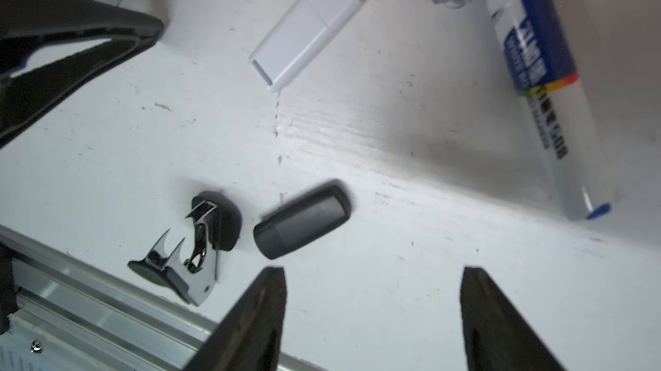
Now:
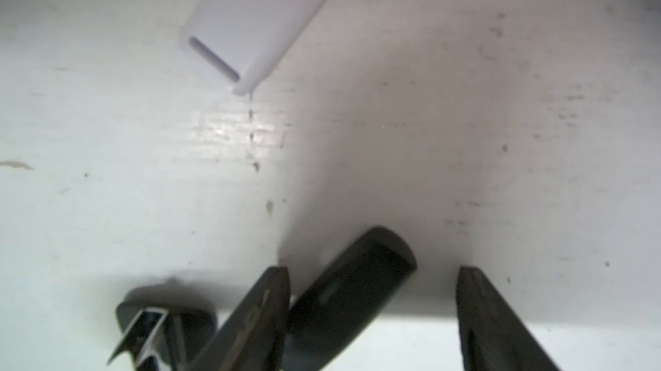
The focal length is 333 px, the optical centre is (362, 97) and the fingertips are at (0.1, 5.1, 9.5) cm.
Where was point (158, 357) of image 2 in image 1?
[206, 226]
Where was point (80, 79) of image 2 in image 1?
[202, 70]
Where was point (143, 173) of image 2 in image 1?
[220, 125]
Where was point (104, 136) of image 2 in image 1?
[206, 101]
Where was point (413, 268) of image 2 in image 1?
[353, 210]
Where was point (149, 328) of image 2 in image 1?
[205, 210]
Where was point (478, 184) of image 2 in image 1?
[395, 173]
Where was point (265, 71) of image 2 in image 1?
[286, 82]
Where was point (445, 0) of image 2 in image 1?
[382, 61]
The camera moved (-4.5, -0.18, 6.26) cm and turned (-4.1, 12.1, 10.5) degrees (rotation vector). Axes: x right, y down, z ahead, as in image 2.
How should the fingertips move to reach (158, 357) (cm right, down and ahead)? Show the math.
In image 1: (206, 226)
Lens distortion: small
With the camera's turn undone = (206, 226) rotated by (4.1, -12.1, -10.5) degrees = (145, 249)
Disparity in y = 249 - 357 = -108 px
Pixels from centre = 249 - 97 = 152 px
Depth = (focal length × move down - pixels from centre × move ahead) / disparity = (333 × (-0.18) - 152 × 6.26) / (-108) = (-59.94 - 951.52) / (-108) = -1011.46 / (-108) = 9.4 cm
Right of the camera ≈ -5.7 cm
Down from the camera ≈ 6.8 cm
Offset = (right, down, depth) - fingertips = (-5.7, 6.8, 9.4) - (0.1, 5.1, 9.5) = (-5.8, 1.7, -0.1) cm
Between the fingers? no
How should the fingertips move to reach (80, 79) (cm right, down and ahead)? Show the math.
In image 1: (202, 70)
Lens distortion: small
With the camera's turn undone = (202, 70) rotated by (4.1, -12.1, -10.5) degrees = (98, 82)
Disparity in x = 98 - 80 = 18 px
Pixels from centre = 98 - 362 = -264 px
Depth = (focal length × move right - pixels from centre × move ahead) / disparity = (333 × (-4.5) - (-264) × 6.26) / 18 = (-1498.5 - (-1652.64)) / 18 = 154.14 / 18 = 8.6 cm
Right of the camera = (x - centre x) × depth / focal length = (80 - 362) × 8.6 / 333 = -7.3 cm
Down from the camera = (y - centre y) × depth / focal length = (79 - 97) × 8.6 / 333 = -0.5 cm
Offset = (right, down, depth) - fingertips = (-7.3, -0.5, 8.6) - (0.1, 5.1, 9.5) = (-7.4, -5.6, -0.9) cm
Between the fingers? no
